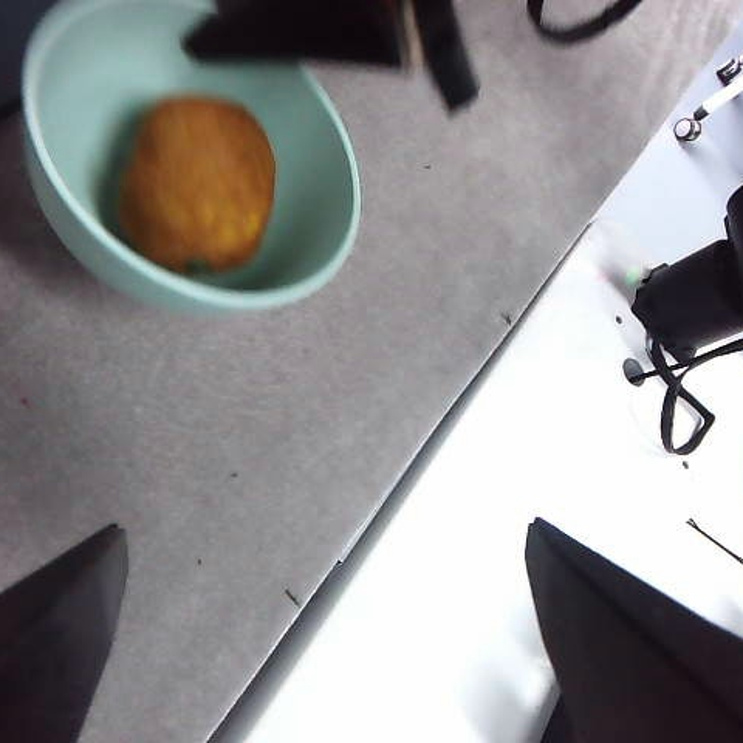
As shown by the wrist cam, the gripper reaches the bowl seen at (x=70, y=92) in aim by moving up.
According to the wrist camera, the yellow-brown fruit seen at (x=197, y=183) sits relative to the claw's center line at 4.4 cm up.
To grasp the bowl seen at (x=70, y=92), the jaws have to slide left.
For the fingertips to be even with the yellow-brown fruit seen at (x=197, y=183), the arm must advance 17.7 cm.
The forward distance from the fingertips along the gripper's pointing direction to the bowl seen at (x=70, y=92) is 18.4 cm.
